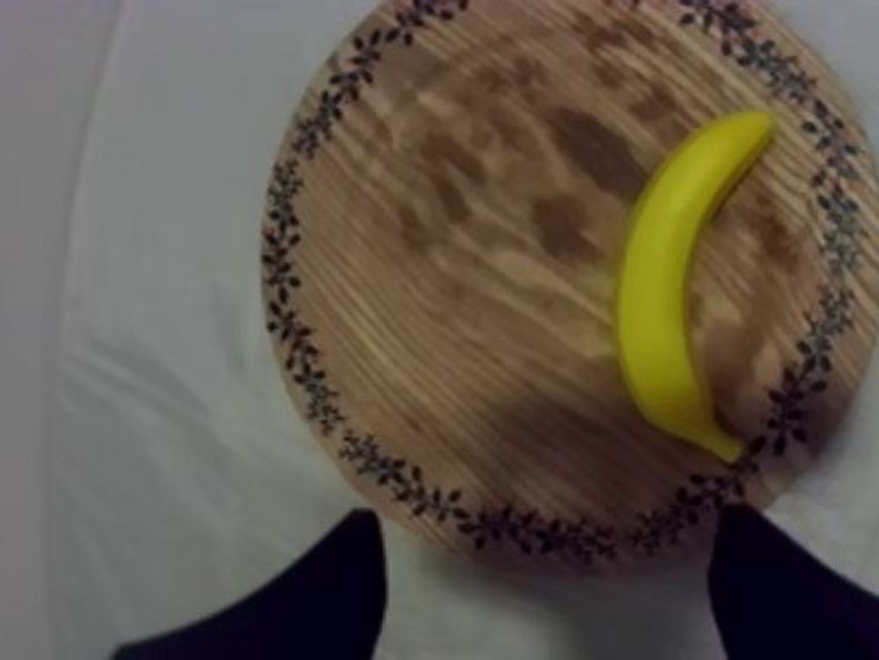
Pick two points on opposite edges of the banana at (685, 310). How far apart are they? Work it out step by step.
Physical size ≈ 13.2 cm
Edges: (673, 434), (703, 128)
Apparent size = sqrt((703 - 673)^2 + (434 - 128)^2) = 307 px
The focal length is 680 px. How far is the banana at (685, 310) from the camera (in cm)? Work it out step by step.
Depth = focal length * physical size / apparent size = 680 * 13.2 / 307 = 29.2 cm
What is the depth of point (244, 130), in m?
0.37
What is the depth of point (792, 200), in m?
0.28
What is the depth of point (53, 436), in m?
0.45
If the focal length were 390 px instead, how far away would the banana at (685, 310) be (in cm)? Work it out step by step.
Depth = focal length * physical size / apparent size = 390 * 13.2 / 307 = 16.8 cm
